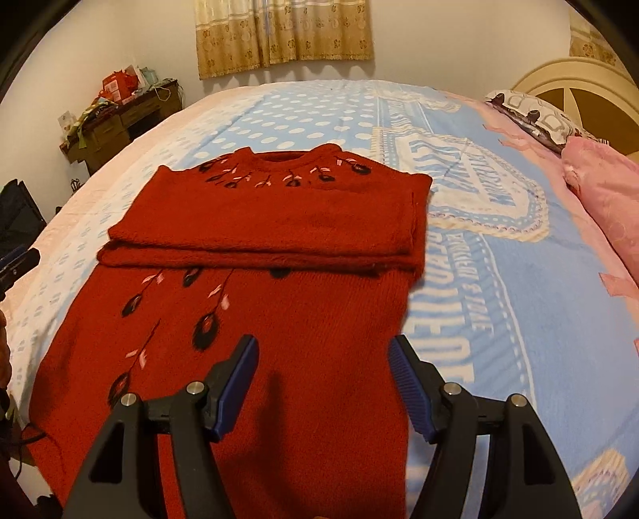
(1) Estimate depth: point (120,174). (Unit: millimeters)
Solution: About 438 millimeters
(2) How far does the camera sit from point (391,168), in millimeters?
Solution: About 303 millimeters
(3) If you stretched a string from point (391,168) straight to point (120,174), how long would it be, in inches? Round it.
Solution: About 25 inches
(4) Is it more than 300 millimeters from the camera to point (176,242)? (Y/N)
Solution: N
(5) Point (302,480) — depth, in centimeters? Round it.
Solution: About 9 centimeters
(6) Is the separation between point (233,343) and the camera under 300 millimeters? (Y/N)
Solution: Y
